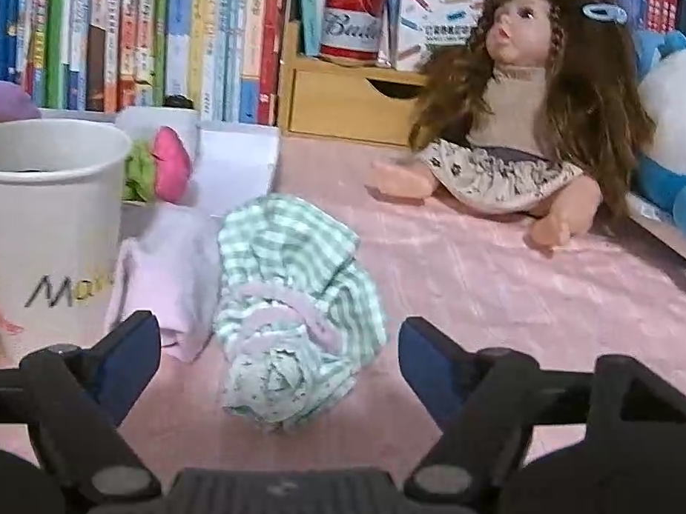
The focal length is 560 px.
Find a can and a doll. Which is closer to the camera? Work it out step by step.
Can: at (354, 2), depth ≈ 54.7 cm
Doll: at (532, 119), depth ≈ 41.8 cm
Depths: 41.8 < 54.7
Answer: doll
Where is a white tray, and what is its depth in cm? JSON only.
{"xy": [235, 169], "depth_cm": 46.7}
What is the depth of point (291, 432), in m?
0.19
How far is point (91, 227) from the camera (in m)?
0.19
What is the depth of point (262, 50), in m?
0.60
